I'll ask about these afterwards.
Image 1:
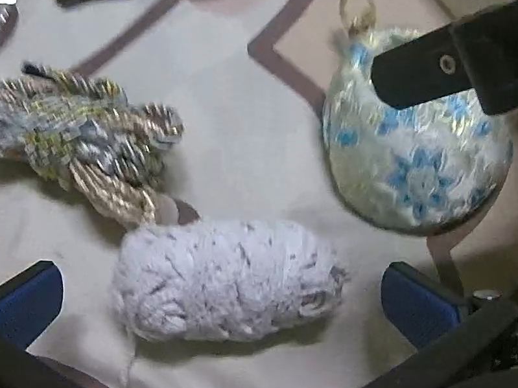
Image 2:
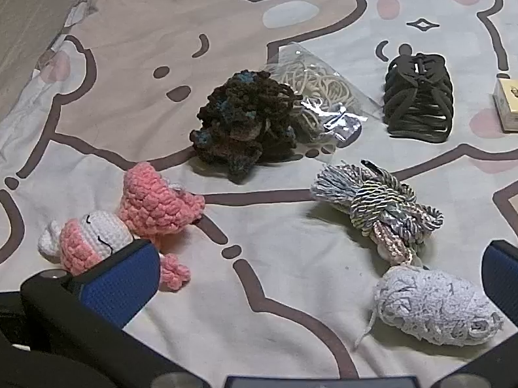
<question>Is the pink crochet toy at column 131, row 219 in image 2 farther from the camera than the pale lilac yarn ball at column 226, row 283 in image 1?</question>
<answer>yes</answer>
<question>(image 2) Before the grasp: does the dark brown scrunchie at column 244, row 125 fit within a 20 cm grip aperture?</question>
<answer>yes</answer>
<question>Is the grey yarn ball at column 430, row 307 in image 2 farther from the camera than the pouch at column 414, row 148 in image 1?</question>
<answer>yes</answer>
